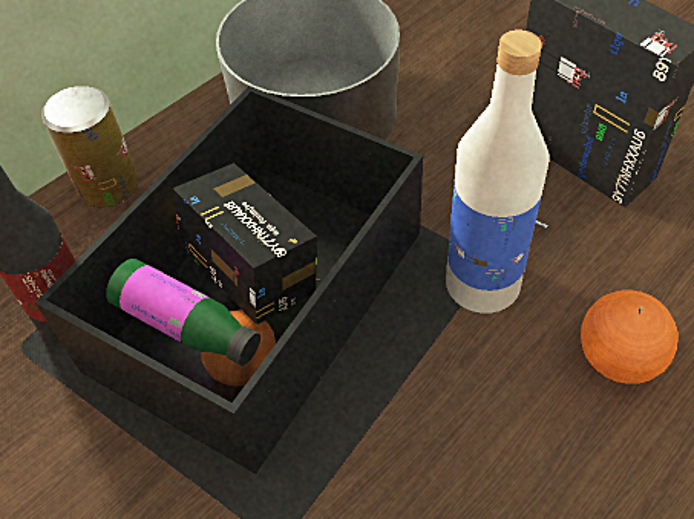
Measure the straight-line distance from the surface at (334, 176) to the can @ (91, 146). Report lengths in cm. Round it.
25 cm

Say how far the pot @ (316, 42) is from the bottle @ (13, 230). Report lengths in cm. Round it.
47 cm

Tell me the distance from the viewpoint to the bottle @ (13, 230). Report lengths in cm. Round it.
66 cm

What's the 3D distance the surface at (51, 204) to the box @ (608, 80)? Report lengths in cm. Round it.
60 cm

Please report the distance between the lens and the box @ (608, 80). Report lengths in cm. Round it.
76 cm

which of the can @ (91, 146) and the pot @ (316, 42) does the camera see from farther away
the pot

